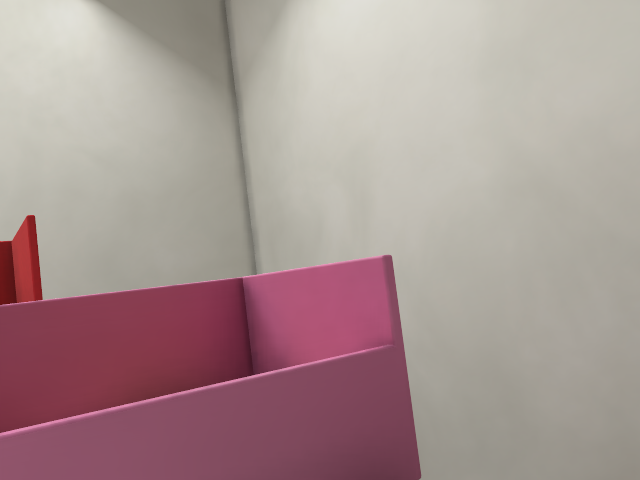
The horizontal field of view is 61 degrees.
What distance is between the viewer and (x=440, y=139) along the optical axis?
3.718 feet

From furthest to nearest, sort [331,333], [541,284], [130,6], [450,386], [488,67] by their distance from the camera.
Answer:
1. [130,6]
2. [450,386]
3. [488,67]
4. [541,284]
5. [331,333]

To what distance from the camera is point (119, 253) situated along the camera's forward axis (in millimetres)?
1639

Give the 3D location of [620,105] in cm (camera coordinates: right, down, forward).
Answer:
(45.4, -20.3, 82.6)

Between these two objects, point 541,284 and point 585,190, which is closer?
point 585,190

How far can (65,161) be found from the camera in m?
1.589

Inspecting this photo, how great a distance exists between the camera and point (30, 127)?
5.083ft

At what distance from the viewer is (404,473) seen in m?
0.305

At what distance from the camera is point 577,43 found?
0.875m

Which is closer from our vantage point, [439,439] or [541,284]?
[541,284]

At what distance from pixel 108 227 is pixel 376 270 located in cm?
147.0

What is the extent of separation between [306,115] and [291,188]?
0.226 meters

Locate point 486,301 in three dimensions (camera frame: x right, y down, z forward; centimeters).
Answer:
(32.4, 12.0, 106.3)

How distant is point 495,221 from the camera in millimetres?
1032

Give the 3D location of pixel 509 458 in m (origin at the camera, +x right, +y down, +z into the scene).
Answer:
(0.362, 0.417, 1.043)

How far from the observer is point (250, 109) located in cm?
183.4

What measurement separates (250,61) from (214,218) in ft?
1.753

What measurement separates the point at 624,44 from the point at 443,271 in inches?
20.81

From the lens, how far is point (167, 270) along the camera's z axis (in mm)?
1712

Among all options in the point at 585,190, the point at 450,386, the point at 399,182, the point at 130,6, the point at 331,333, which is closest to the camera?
the point at 331,333

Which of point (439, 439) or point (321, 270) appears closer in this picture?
point (321, 270)

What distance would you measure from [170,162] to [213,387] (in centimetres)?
160.0

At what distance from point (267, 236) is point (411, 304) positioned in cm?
69.1
